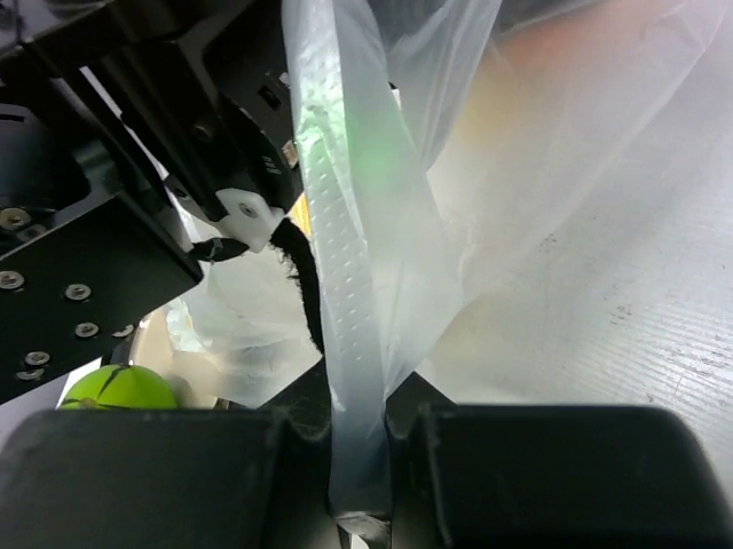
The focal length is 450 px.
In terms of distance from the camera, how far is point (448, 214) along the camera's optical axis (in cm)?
26.5

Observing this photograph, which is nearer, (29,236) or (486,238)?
(29,236)

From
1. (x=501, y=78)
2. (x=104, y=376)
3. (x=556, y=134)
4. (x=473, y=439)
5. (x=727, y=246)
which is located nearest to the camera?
(x=473, y=439)

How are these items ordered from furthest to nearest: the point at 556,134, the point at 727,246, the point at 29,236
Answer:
the point at 556,134
the point at 727,246
the point at 29,236

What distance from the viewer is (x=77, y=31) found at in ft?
0.275

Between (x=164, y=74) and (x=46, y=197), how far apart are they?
0.120 feet

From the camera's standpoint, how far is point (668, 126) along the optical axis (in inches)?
8.18

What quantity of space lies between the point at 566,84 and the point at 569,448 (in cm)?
25.9

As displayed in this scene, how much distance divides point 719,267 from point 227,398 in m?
0.292

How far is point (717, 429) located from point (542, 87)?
187mm

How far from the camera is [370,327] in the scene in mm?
94

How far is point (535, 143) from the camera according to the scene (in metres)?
0.246

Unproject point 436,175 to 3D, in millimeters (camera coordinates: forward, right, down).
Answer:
(278, 46, -60)

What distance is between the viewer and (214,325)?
31.3cm

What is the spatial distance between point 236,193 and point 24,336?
63 mm

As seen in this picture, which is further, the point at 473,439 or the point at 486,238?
the point at 486,238

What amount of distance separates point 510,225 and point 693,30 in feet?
0.403

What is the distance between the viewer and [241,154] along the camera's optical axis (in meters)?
0.118

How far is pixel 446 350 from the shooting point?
0.245 meters

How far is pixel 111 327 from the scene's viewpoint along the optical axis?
0.391ft

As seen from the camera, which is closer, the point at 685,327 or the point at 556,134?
the point at 685,327

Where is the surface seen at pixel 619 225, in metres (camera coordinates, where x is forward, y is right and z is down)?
(0.209, 0.120, -0.022)

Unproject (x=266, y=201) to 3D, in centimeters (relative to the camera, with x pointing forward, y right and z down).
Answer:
(13.2, -2.8, -2.1)
